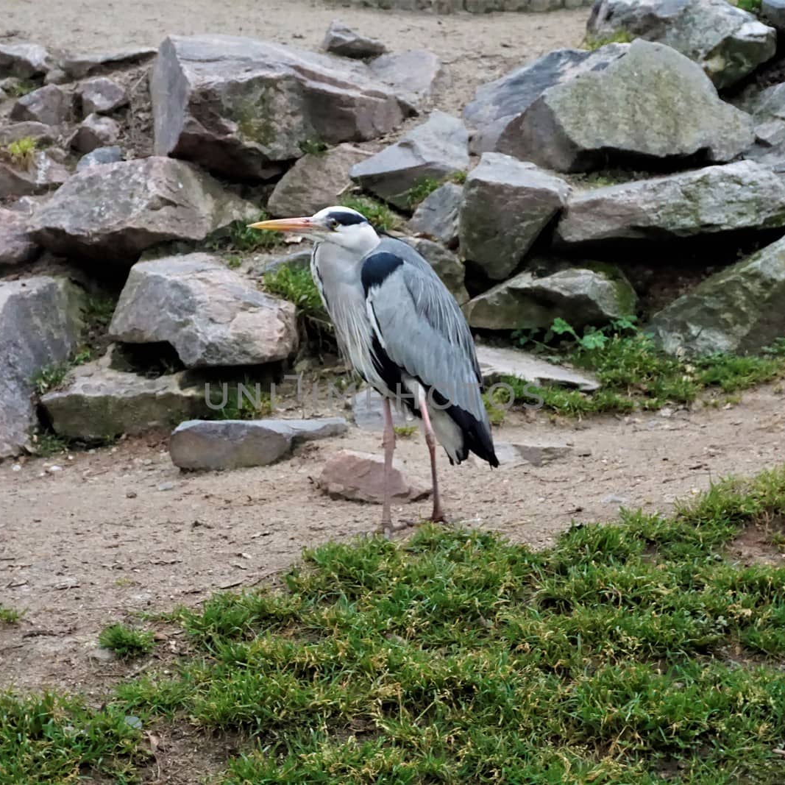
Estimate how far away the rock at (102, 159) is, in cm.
1595.3
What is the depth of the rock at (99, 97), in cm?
1693.7
